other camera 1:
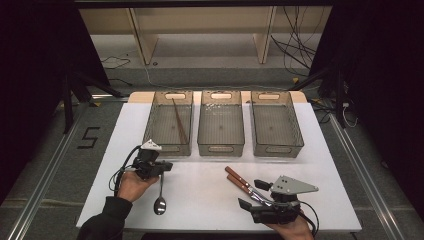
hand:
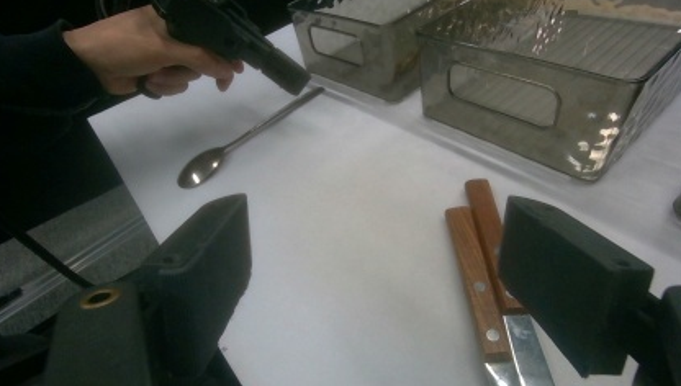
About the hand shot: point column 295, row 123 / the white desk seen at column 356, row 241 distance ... 16 cm
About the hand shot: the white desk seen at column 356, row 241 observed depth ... 24 cm
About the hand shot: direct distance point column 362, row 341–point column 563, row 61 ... 33 cm
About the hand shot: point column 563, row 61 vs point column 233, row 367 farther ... point column 563, row 61
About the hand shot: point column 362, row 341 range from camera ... 19 cm
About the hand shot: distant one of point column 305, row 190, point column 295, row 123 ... point column 295, row 123
